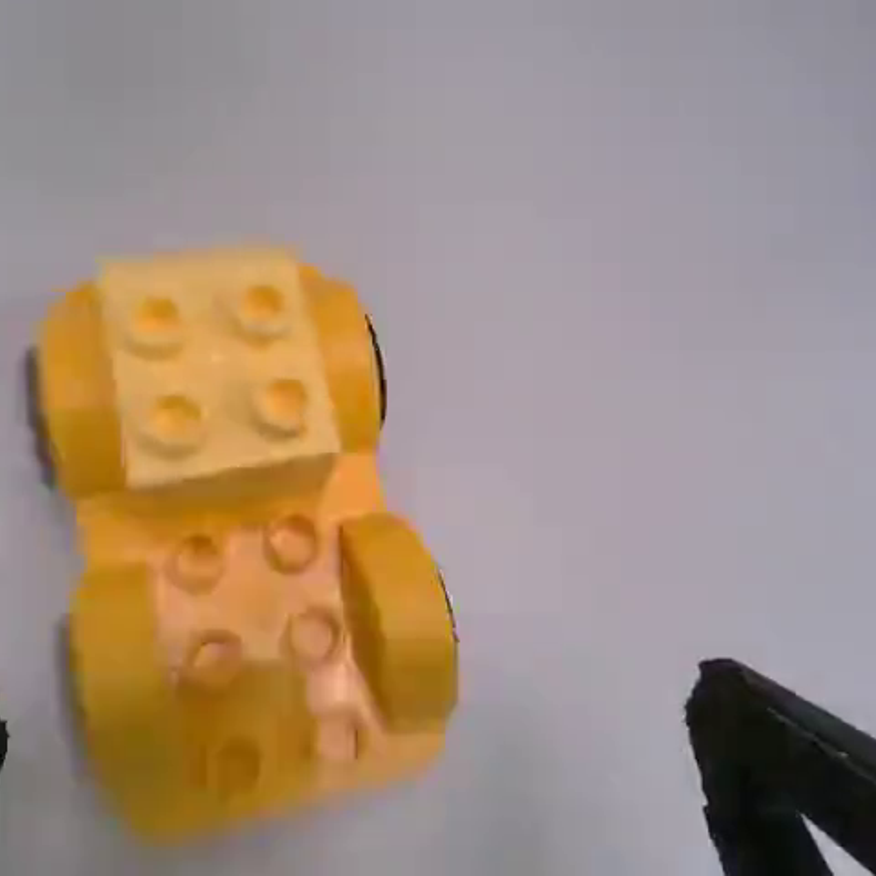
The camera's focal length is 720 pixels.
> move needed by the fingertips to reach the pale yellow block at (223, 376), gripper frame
left by 1.8 centimetres, up by 3.5 centimetres, forward by 3.0 centimetres
